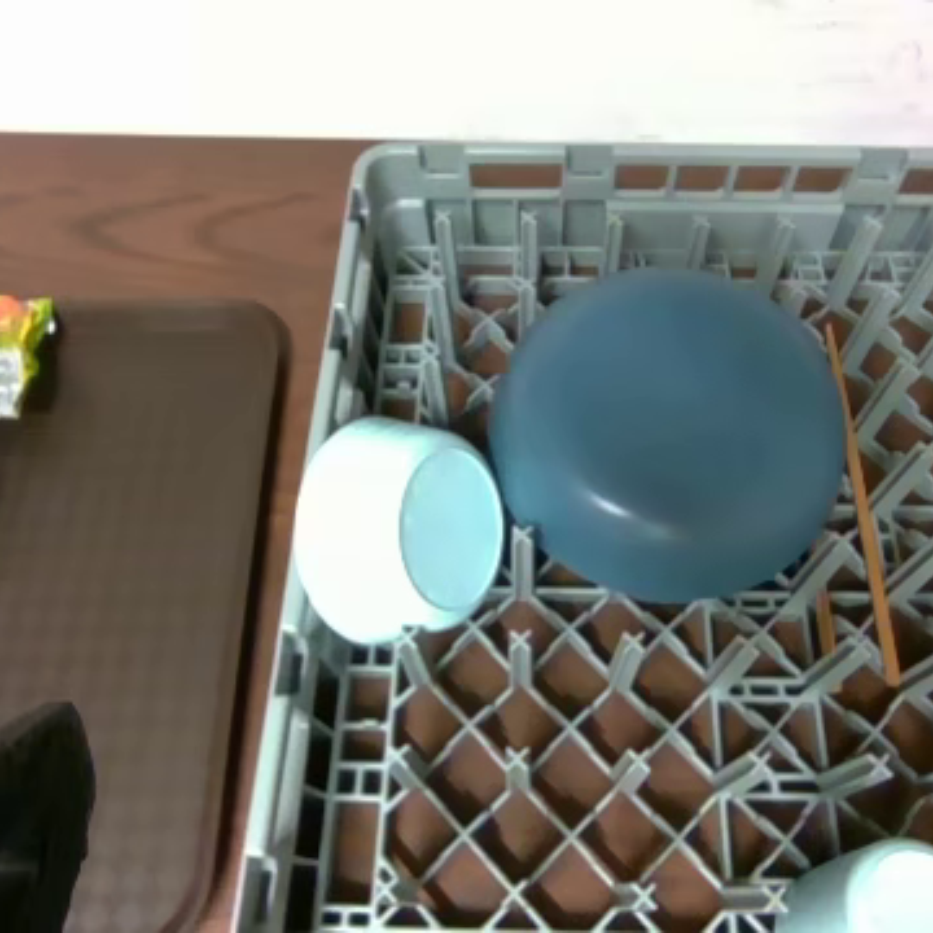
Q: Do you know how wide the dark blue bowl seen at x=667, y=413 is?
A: 18.5 cm.
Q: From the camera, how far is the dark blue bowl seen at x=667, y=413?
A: 43.3 cm.
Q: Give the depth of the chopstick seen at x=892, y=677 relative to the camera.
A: 45.1 cm.
